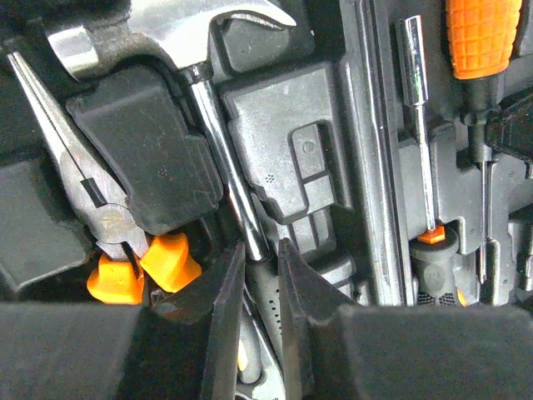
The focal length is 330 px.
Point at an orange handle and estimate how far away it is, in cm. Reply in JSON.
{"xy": [481, 25], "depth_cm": 12.8}
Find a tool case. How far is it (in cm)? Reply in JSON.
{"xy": [321, 124], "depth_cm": 12.6}
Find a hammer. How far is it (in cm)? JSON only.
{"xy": [165, 29], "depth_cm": 9.7}
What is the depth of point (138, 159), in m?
0.11
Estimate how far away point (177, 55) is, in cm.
10.1
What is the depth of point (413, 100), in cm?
13.6
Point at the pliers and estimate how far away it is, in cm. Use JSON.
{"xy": [97, 197], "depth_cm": 11.1}
